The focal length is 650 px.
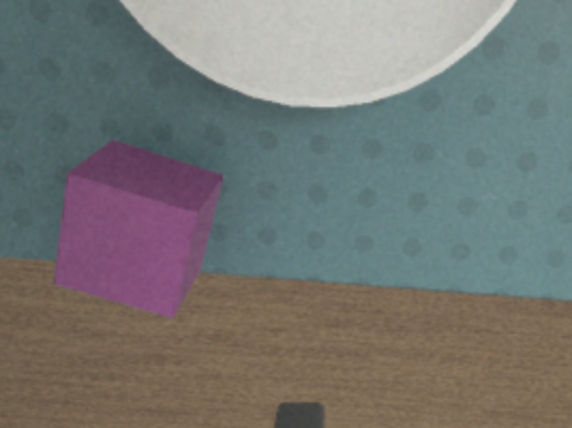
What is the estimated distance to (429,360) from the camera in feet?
4.52

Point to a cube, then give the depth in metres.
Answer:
(136, 227), 0.253 metres

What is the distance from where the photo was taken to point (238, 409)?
1491 mm

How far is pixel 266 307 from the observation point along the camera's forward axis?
1.38m

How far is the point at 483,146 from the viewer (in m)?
0.27

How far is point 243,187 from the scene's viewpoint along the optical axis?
29.4 centimetres

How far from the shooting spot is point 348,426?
57.93 inches
